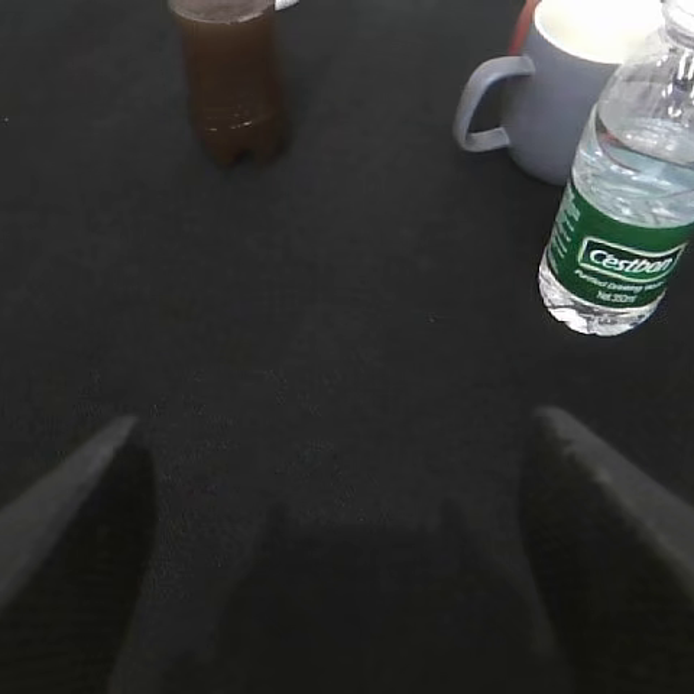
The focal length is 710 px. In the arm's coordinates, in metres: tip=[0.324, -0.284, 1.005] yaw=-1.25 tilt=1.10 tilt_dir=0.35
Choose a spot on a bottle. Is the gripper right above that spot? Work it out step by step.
Bottle: at (664, 130)
Spot straight below the gripper: (363, 689)
Gap right in the picture ≈ 0.122 m
Gap up in the picture ≈ 0.166 m
Picture right, in the arm's axes = (cos(yaw), sin(yaw)) = (cos(-1.25), sin(-1.25)) = (0.315, -0.949)
Picture up, in the arm's axes = (-sin(yaw), cos(yaw)) = (0.949, 0.315)
Move = gap right × picture right + gap up × picture up = 0.122 × (0.315, -0.949) + 0.166 × (0.949, 0.315) = (0.196, -0.063) m
Target = tip + move = (0.324, -0.284) + (0.196, -0.063) = (0.520, -0.347) m
Length of the move = √(0.196² + (-0.063)²) = 0.206 m
Lined up (within 0.02 m)? 0.206 ≥ 0.02, so no
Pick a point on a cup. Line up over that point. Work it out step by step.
Cup: at (577, 42)
Spot straight below the gripper: (363, 689)
Gap right in the picture ≈ 0.116 m
Gap up in the picture ≈ 0.267 m
Picture right, in the arm's axes = (cos(yaw), sin(yaw)) = (cos(-1.25), sin(-1.25)) = (0.315, -0.949)
Picture up, in the arm's axes = (-sin(yaw), cos(yaw)) = (0.949, 0.315)
Move = gap right × picture right + gap up × picture up = 0.116 × (0.315, -0.949) + 0.267 × (0.949, 0.315) = (0.290, -0.026) m
Target = tip + move = (0.324, -0.284) + (0.290, -0.026) = (0.614, -0.310) m
Length of the move = √(0.290² + (-0.026)²) = 0.291 m
Already lined up (within 0.02 m)? 0.291 ≥ 0.02, so no
